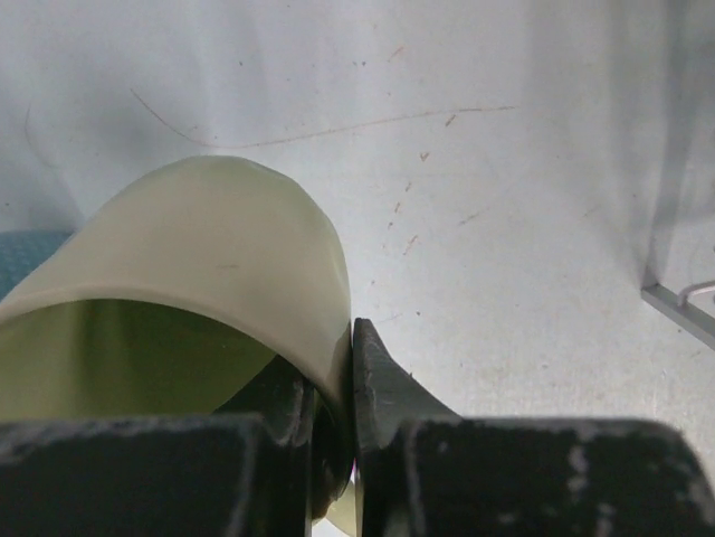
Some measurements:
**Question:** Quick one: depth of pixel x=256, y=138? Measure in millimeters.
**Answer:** around 216 millimeters

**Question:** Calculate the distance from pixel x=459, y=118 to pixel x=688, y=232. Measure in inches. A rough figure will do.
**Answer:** around 5 inches

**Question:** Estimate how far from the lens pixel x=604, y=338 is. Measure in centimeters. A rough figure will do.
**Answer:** around 26 centimeters

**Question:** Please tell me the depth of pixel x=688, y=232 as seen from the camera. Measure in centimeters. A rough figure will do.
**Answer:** around 24 centimeters

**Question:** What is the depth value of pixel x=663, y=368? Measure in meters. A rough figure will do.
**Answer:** around 0.27 meters

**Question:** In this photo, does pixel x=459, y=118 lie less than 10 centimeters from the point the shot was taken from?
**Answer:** no

